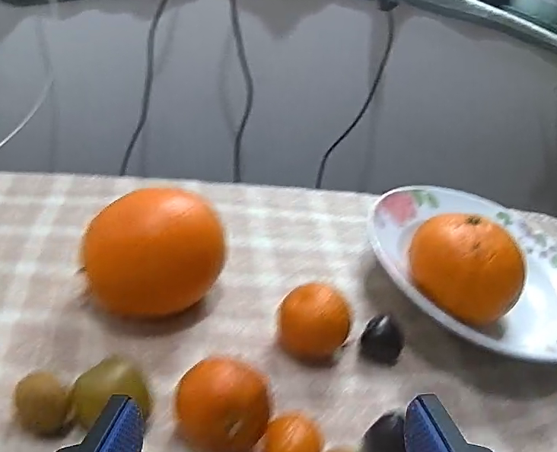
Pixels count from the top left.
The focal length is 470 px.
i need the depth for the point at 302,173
58.9 centimeters.
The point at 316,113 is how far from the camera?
54.7 centimeters.
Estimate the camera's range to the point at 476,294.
23.7 centimeters.
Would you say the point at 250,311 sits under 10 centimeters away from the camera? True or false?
False.
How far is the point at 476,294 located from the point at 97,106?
43.7 centimeters.
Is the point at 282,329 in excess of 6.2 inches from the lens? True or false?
True.
